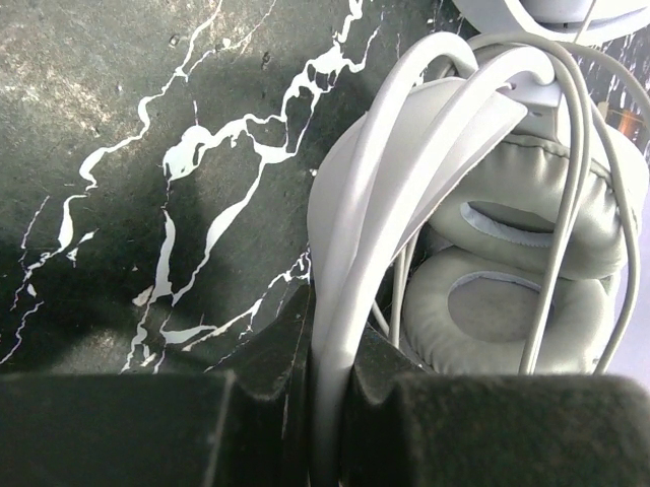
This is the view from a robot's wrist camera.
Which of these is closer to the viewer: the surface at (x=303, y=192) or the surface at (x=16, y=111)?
the surface at (x=16, y=111)
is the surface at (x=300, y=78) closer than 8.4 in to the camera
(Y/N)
Y
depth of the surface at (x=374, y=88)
7.9 in
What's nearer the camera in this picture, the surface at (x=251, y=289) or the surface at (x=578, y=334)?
the surface at (x=251, y=289)
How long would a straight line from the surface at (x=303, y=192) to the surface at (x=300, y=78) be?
1.8 in
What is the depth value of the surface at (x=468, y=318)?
9.1 in
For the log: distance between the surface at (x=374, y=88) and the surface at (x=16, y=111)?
5.5 in
